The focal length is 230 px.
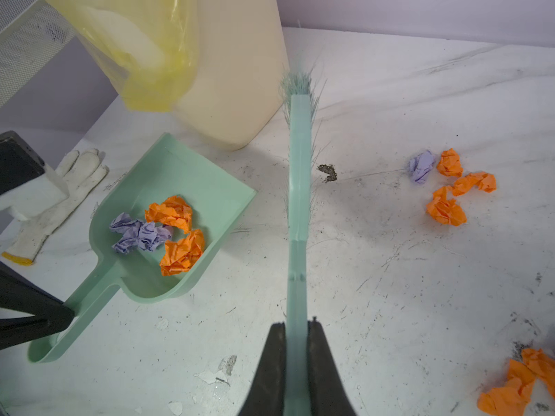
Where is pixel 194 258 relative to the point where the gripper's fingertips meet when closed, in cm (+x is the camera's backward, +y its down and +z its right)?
(-12.2, -0.5, -7.9)

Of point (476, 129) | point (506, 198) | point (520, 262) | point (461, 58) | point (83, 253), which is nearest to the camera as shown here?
point (520, 262)

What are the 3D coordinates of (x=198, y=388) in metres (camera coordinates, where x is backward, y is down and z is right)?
(-0.266, 0.183, -0.084)

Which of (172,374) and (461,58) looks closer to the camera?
(172,374)

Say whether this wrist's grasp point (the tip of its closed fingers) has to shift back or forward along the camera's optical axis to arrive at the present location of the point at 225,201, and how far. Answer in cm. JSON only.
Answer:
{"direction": "forward", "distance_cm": 14.4}

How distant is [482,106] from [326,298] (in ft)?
1.021

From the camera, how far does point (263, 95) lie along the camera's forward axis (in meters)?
0.342

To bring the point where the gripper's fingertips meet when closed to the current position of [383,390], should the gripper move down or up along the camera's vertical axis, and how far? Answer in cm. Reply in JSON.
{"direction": "down", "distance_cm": 11.2}

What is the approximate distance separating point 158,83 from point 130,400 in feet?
1.087

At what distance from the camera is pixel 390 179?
290 mm

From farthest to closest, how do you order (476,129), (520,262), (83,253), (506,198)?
(83,253) → (476,129) → (506,198) → (520,262)

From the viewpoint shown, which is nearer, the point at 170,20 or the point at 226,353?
the point at 170,20

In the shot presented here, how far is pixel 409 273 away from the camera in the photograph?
245 millimetres

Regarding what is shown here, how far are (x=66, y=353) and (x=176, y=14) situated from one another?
404 mm

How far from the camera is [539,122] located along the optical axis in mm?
260

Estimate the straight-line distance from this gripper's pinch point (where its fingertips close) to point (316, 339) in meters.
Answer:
0.017

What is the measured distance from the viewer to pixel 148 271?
23.9 centimetres

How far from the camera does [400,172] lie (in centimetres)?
28.8

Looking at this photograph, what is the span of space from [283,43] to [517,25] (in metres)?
0.346

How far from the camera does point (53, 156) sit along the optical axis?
1.751 ft

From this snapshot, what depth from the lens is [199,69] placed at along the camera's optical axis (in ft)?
0.831

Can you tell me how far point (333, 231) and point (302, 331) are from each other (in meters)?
0.213

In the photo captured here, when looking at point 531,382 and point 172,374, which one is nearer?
point 531,382

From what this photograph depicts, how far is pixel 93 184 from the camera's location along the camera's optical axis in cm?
44.5

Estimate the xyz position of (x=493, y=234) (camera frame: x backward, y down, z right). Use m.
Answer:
(-0.234, 0.026, 0.231)

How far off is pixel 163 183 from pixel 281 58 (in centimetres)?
23.4

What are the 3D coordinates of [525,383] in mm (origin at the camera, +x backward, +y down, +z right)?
(-185, 138, 208)
